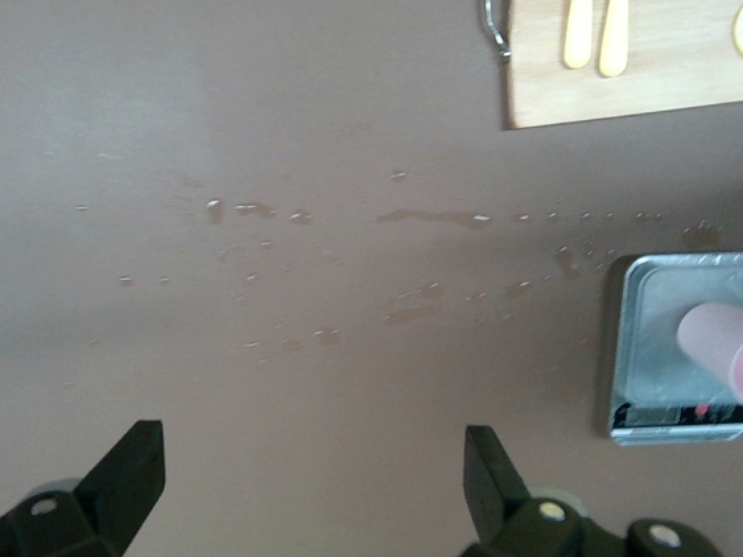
> distance gripper fingertips→the pink cup?
~0.423 m
